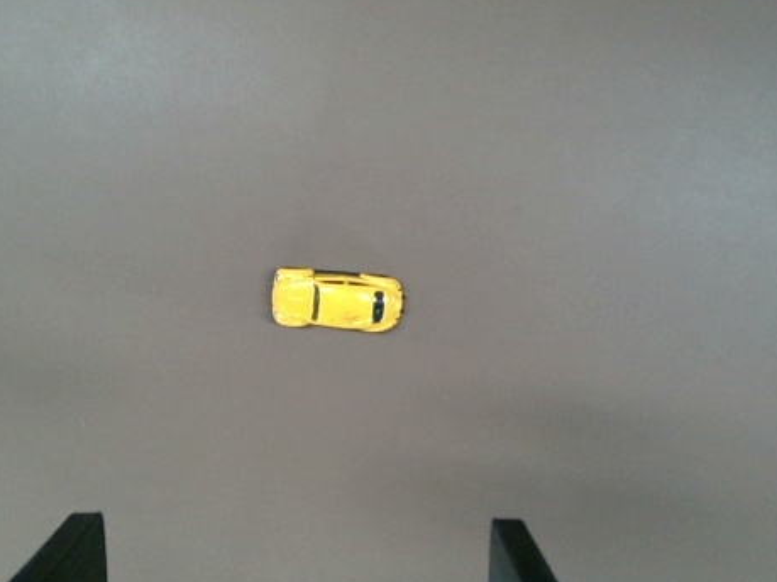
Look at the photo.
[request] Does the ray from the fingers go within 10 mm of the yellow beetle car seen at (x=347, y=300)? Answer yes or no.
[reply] no
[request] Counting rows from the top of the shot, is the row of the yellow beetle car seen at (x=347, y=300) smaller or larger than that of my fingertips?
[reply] smaller
